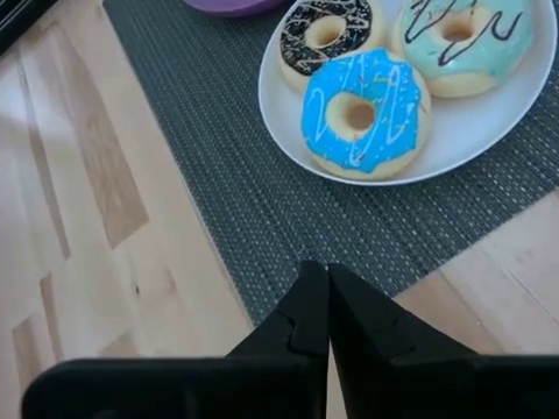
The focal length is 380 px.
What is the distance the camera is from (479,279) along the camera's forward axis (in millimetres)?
212

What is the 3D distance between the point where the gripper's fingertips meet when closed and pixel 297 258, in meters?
0.153

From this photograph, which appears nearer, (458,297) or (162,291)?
(458,297)

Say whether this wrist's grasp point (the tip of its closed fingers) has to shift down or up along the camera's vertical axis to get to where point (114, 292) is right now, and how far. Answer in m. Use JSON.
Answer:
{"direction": "down", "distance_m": 0.051}

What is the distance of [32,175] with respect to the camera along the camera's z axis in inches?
16.60

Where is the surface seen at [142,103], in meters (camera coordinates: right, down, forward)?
(-0.137, -0.107, 0.381)

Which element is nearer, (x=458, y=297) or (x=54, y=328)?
(x=458, y=297)

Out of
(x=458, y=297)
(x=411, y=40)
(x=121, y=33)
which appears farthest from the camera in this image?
(x=121, y=33)

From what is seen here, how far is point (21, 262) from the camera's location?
383 mm

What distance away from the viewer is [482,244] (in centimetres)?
21.7

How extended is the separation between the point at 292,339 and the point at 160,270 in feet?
0.873

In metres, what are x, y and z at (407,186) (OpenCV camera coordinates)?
(0.084, -0.015, 0.245)

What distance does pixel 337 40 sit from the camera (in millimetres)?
263

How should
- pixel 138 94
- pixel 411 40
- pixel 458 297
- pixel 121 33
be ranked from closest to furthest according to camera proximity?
1. pixel 458 297
2. pixel 411 40
3. pixel 138 94
4. pixel 121 33

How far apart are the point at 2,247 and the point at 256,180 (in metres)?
0.301

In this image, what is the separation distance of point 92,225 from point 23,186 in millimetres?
130

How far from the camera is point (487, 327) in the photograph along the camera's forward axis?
0.666 feet

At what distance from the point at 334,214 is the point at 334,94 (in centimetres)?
7.9

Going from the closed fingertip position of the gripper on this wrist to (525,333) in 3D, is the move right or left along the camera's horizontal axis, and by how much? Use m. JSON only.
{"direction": "right", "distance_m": 0.118}

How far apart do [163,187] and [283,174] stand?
0.115m

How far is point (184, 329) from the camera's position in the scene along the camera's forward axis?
11.10 inches

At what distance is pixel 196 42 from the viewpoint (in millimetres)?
376

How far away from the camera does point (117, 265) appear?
1.080ft

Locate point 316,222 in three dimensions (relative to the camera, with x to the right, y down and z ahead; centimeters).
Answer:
(2.6, 0.9, 26.4)

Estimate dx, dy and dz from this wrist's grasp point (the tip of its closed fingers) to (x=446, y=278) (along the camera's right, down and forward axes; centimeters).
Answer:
(8.5, 2.2, 11.0)

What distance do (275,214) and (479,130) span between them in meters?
0.145
